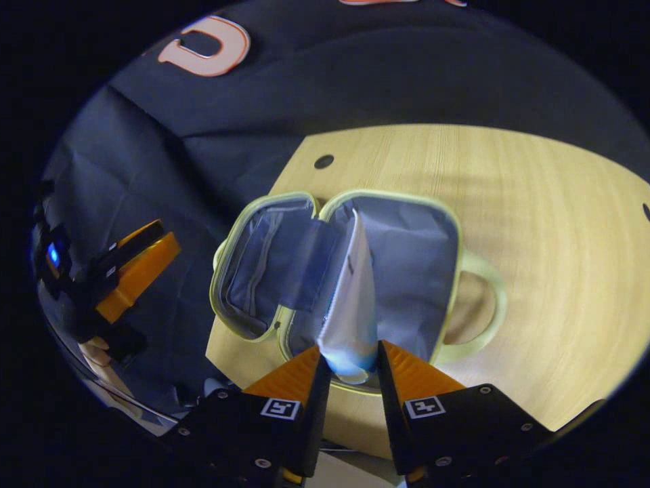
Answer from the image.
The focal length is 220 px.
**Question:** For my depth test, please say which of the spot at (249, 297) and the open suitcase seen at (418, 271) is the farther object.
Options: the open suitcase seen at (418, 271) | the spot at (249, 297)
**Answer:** the spot at (249, 297)

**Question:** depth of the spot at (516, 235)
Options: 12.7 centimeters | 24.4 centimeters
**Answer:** 24.4 centimeters

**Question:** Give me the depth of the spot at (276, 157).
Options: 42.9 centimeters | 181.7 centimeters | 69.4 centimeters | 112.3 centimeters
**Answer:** 69.4 centimeters

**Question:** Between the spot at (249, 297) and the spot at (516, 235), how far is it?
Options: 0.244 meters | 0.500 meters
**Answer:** 0.500 meters

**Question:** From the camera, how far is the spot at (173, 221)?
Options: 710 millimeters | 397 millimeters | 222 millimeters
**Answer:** 710 millimeters

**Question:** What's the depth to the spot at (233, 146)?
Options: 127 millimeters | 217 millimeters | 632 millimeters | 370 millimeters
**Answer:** 632 millimeters

